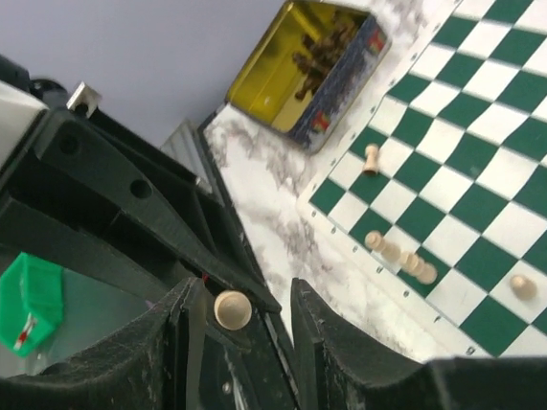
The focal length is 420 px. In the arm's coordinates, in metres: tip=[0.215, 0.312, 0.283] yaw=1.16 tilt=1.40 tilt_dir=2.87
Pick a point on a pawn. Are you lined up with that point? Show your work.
Pawn: pixel (233, 304)
Going straight down, the gripper lands at: (464, 374)
Offset right in the image ≈ -0.020 m
Offset up in the image ≈ 0.001 m
Image right, in the arm's axes = (cos(yaw), sin(yaw)) = (cos(1.16), sin(1.16)) = (0.399, 0.917)
Image up, in the arm's axes = (-sin(yaw), cos(yaw)) = (-0.917, 0.399)
Move = offset right × image right + offset up × image up = -0.020 × (0.399, 0.917) + 0.001 × (-0.917, 0.399) = (-0.009, -0.018) m
New position = tip + move = (0.215, 0.312) + (-0.009, -0.018) = (0.206, 0.294) m
Length of the move = √((-0.009)² + (-0.018)²) = 0.02012 m
Lined up (within 0.02 m)? 0.02012 ≥ 0.02, so no
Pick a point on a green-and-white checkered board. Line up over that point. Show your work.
Green-and-white checkered board: pixel (514, 126)
Going straight down, the gripper lands at: (464, 374)
Offset right in the image ≈ 0.090 m
Offset up in the image ≈ 0.201 m
Image right, in the arm's axes = (cos(yaw), sin(yaw)) = (cos(1.16), sin(1.16)) = (0.399, 0.917)
Image up, in the arm's axes = (-sin(yaw), cos(yaw)) = (-0.917, 0.399)
Move = offset right × image right + offset up × image up = 0.090 × (0.399, 0.917) + 0.201 × (-0.917, 0.399) = (-0.148, 0.163) m
New position = tip + move = (0.215, 0.312) + (-0.148, 0.163) = (0.067, 0.475) m
Length of the move = √((-0.148)² + 0.163²) = 0.220 m
Lined up before moving (within 0.02 m)? 0.220 ≥ 0.02, so no
